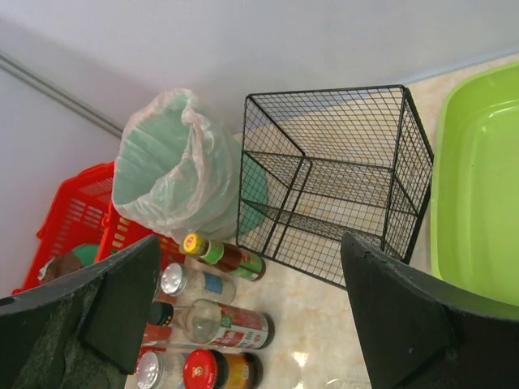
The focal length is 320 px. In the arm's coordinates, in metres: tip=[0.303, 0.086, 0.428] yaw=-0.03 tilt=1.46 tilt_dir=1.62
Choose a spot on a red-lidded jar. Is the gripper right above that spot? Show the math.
Red-lidded jar: pixel (209, 369)
Going straight down, the gripper lands at: (424, 342)
Gap right in the picture ≈ -0.280 m
Gap up in the picture ≈ -0.028 m
Picture right, in the arm's axes = (cos(yaw), sin(yaw)) = (cos(-0.03), sin(-0.03)) = (1.000, -0.030)
Picture up, in the arm's axes = (-sin(yaw), cos(yaw)) = (0.030, 1.000)
Move = gap right * picture right + gap up * picture up = -0.280 * (1.000, -0.030) + (-0.028) * (0.030, 1.000) = (-0.281, -0.020) m
Goal = tip + move = (0.303, 0.086) + (-0.281, -0.020) = (0.022, 0.066) m
Length of the move = sqrt((-0.281)^2 + (-0.020)^2) = 0.282 m
Lined up (within 0.02 m)? 0.282 >= 0.02, so no
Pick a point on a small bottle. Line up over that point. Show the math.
Small bottle: pixel (235, 261)
Going straight down, the gripper lands at: (424, 342)
Gap right in the picture ≈ -0.267 m
Gap up in the picture ≈ 0.148 m
Picture right, in the arm's axes = (cos(yaw), sin(yaw)) = (cos(-0.03), sin(-0.03)) = (1.000, -0.030)
Picture up, in the arm's axes = (-sin(yaw), cos(yaw)) = (0.030, 1.000)
Move = gap right * picture right + gap up * picture up = -0.267 * (1.000, -0.030) + 0.148 * (0.030, 1.000) = (-0.263, 0.156) m
Goal = tip + move = (0.303, 0.086) + (-0.263, 0.156) = (0.040, 0.242) m
Length of the move = sqrt((-0.263)^2 + 0.156^2) = 0.306 m
Already lined up (within 0.02 m)? 0.306 >= 0.02, so no
